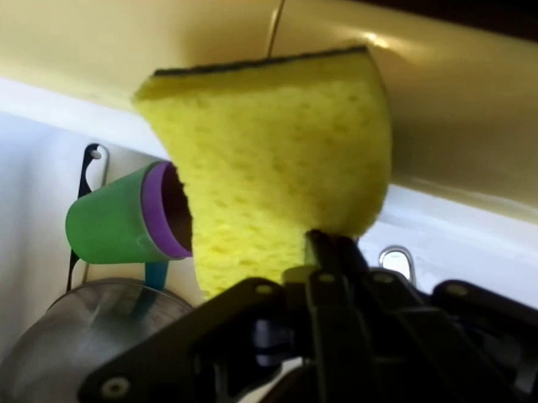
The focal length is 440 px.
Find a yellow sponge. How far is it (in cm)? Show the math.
Pixel: (273, 151)
Edges: (182, 184), (391, 132)
Size in the image = √((391 − 182)² + (184 − 132)²) = 215 px
Physical size ≈ 7.1 cm
Depth = focal length × physical size / size in the image = 440 × 7.1 / 215 = 14.5 cm
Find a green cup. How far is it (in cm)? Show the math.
Pixel: (107, 225)
Edges: (114, 180), (140, 263)
Size in the image = √((140 − 114)² + (263 − 180)²) = 87 px
Physical size ≈ 6.2 cm
Depth = focal length × physical size / size in the image = 440 × 6.2 / 87 = 31.4 cm
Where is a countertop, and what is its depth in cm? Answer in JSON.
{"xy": [498, 109], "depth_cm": 14.2}
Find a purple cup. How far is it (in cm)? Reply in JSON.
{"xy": [152, 208], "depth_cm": 29.5}
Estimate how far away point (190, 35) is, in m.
0.153
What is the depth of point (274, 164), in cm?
14.6
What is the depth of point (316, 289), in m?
0.122
